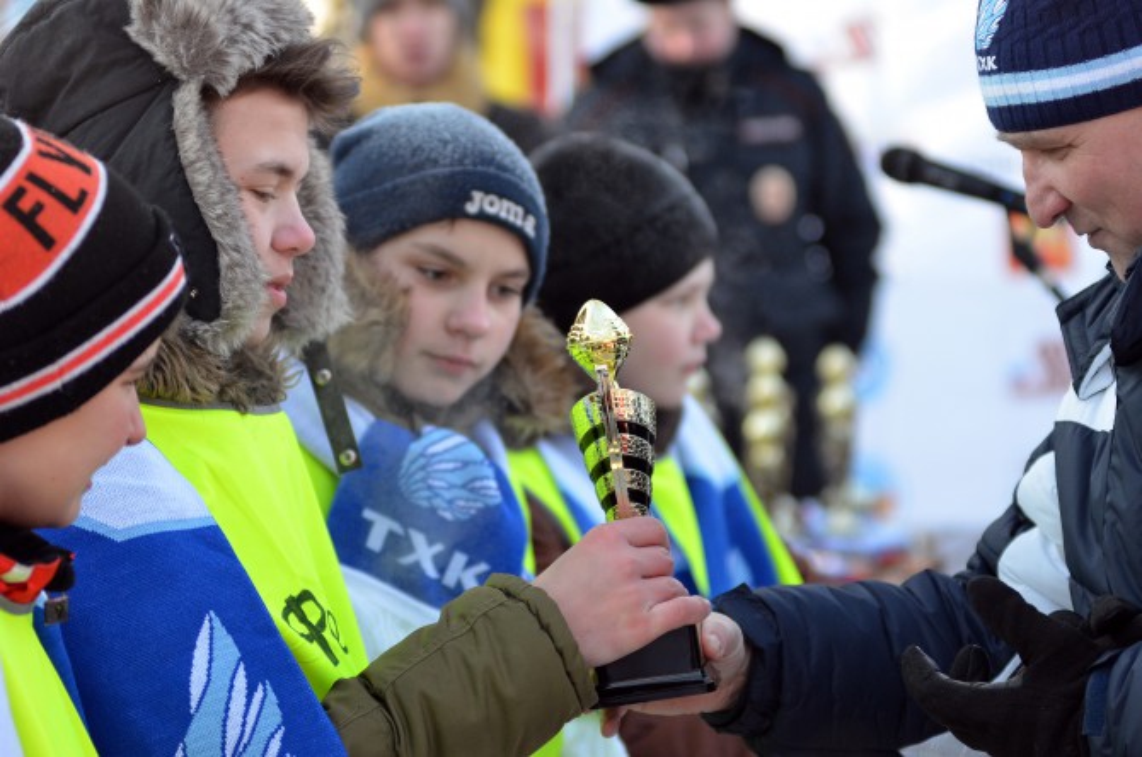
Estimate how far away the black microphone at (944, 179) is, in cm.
310.0
